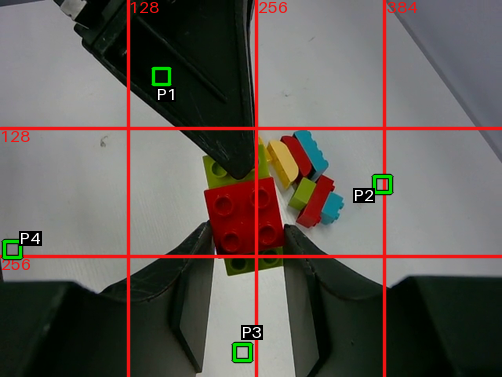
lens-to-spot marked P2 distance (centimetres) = 43.8
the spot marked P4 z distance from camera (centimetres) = 34.8
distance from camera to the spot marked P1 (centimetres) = 13.2
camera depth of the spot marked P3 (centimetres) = 33.8
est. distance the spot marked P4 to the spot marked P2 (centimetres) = 47.3
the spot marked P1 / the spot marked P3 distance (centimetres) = 31.0
